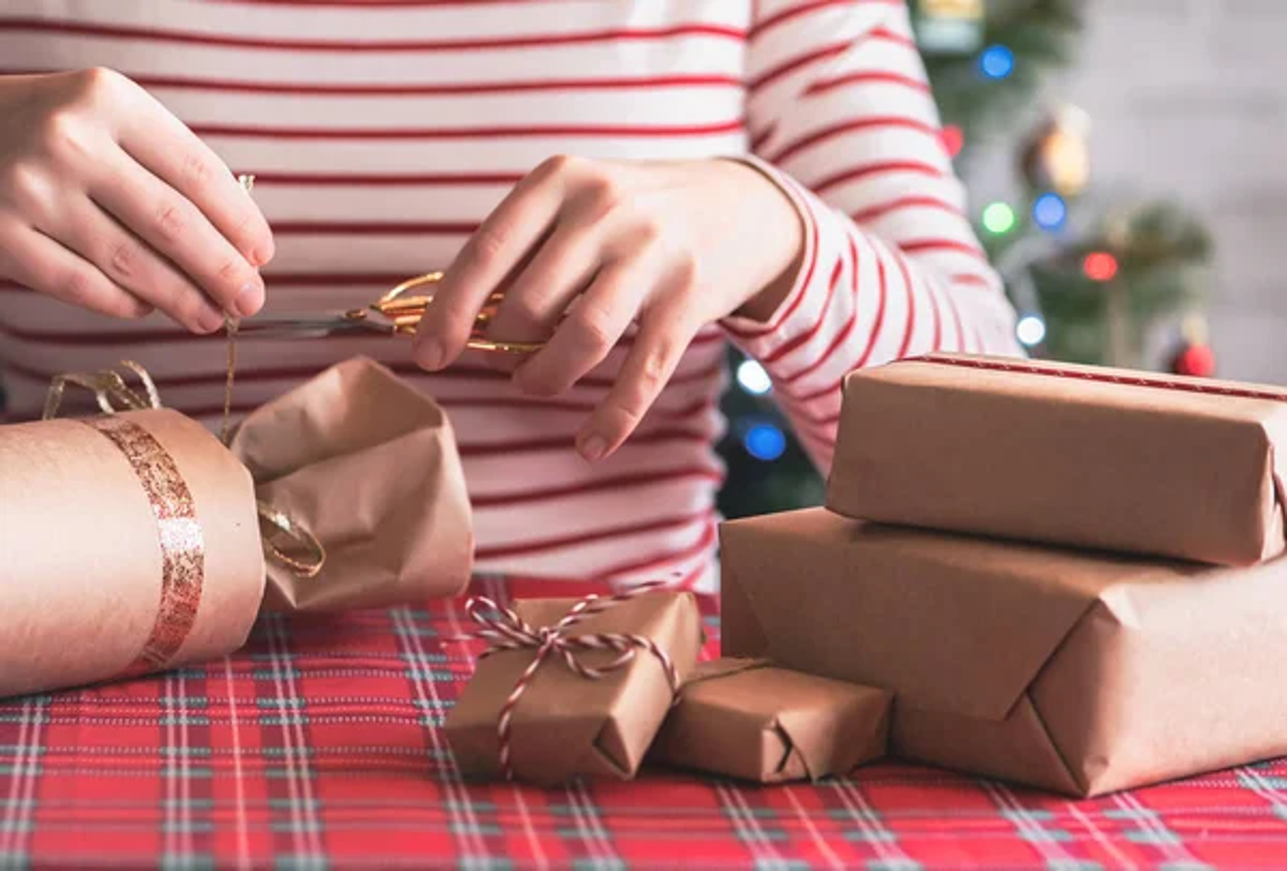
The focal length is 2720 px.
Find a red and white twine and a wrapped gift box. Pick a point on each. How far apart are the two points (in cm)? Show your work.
Red and white twine: pixel (563, 646), depth ≈ 96.1 cm
Wrapped gift box: pixel (1064, 455), depth ≈ 96.4 cm
Offset across the image ≈ 19.0 cm
Depth offset = 96.4 - 96.1 = 0.3 cm
Straight-line distance = sqrt(offset across the image^2 + depth offset^2) = sqrt(19.0^2 + 0.3^2) = 19.0 cm
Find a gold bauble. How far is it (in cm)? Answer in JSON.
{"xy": [1060, 153], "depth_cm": 232.4}
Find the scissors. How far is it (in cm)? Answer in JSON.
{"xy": [378, 316], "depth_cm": 112.6}
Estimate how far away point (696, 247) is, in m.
1.147
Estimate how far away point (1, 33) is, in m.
1.361
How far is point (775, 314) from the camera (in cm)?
125.8
